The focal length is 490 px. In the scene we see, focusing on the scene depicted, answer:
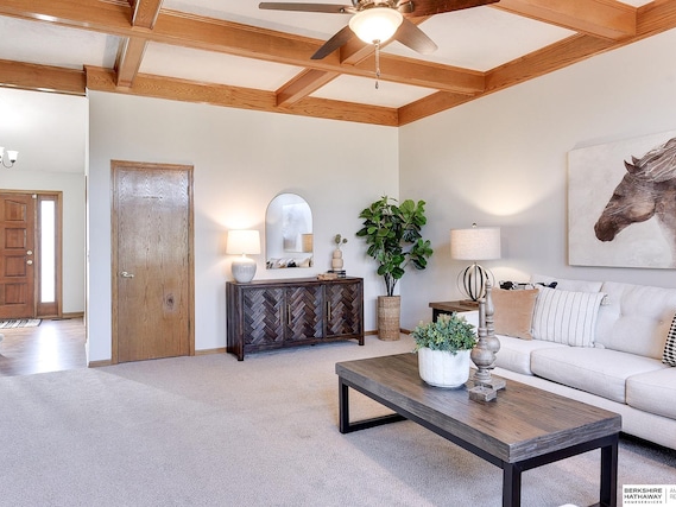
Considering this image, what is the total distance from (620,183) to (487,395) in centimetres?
230

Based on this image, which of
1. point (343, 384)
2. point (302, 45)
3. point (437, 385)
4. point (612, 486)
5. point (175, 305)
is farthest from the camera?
point (175, 305)

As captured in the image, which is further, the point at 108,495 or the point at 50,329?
the point at 50,329

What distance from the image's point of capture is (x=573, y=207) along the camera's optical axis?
13.2ft

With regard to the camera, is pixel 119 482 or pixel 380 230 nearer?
pixel 119 482

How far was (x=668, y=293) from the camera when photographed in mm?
3171

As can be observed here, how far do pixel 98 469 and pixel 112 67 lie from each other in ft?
11.9

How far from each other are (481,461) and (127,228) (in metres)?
3.81

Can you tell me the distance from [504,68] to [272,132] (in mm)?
2451

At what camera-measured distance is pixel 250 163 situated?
5353 millimetres

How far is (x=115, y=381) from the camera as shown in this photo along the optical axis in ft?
13.5

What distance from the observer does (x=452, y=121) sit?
5.35 metres

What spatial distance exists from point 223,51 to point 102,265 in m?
2.34

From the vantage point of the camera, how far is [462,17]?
11.8 feet

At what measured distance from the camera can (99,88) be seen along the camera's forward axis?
461cm

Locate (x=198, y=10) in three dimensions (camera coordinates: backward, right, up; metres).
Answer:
(-3.45, -0.98, 1.71)

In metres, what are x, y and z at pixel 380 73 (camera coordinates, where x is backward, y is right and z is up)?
(-4.34, 0.37, 1.58)

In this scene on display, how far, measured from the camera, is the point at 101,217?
4.67 metres

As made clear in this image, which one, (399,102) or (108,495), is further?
(399,102)

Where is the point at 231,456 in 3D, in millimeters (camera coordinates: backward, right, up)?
(-2666, -580, -1100)

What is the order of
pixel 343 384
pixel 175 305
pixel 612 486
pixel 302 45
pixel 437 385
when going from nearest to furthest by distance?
pixel 612 486
pixel 437 385
pixel 343 384
pixel 302 45
pixel 175 305

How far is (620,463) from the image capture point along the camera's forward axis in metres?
2.61

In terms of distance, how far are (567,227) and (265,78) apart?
3139mm
